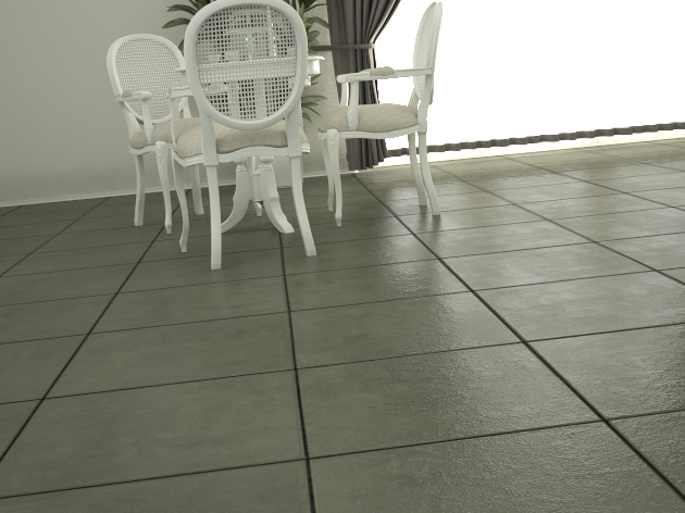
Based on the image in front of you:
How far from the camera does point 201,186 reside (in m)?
7.15

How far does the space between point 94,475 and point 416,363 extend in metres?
0.84

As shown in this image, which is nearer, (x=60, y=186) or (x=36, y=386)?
(x=36, y=386)

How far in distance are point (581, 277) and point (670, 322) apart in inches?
24.1

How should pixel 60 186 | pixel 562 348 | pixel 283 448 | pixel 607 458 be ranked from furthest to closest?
pixel 60 186
pixel 562 348
pixel 283 448
pixel 607 458

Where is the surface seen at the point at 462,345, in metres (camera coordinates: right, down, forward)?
(0.31, 0.23, 2.50)

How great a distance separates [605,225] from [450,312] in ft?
4.78

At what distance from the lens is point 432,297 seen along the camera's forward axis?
3.05 meters

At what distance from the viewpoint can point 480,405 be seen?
80.8 inches

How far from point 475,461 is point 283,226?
9.66 feet

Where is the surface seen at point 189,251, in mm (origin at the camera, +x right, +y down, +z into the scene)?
(-684, -24, 4344)

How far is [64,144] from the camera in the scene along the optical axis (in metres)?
7.02

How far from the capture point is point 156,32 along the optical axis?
6935 millimetres

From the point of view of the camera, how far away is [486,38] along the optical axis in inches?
281

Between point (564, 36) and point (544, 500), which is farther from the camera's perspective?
point (564, 36)

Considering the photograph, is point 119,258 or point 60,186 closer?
point 119,258

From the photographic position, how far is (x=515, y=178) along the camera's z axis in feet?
19.5

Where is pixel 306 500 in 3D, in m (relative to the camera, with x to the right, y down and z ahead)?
(-0.06, 0.41, 1.68)

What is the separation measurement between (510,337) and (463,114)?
4.89m

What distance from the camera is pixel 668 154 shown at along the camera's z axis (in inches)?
256

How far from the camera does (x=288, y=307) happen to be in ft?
10.2

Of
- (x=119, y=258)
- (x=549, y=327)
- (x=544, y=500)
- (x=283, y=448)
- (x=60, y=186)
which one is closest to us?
(x=544, y=500)

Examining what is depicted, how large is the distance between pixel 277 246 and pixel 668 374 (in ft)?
7.83
